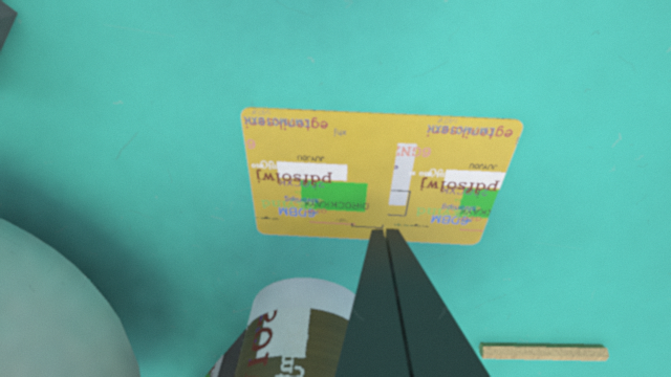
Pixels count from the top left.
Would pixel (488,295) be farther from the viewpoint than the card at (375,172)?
Yes.
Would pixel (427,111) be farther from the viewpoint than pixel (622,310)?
No.
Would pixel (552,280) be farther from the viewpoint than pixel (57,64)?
Yes.
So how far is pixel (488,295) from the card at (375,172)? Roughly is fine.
~9 centimeters.
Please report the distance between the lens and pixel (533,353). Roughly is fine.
~18 centimeters.
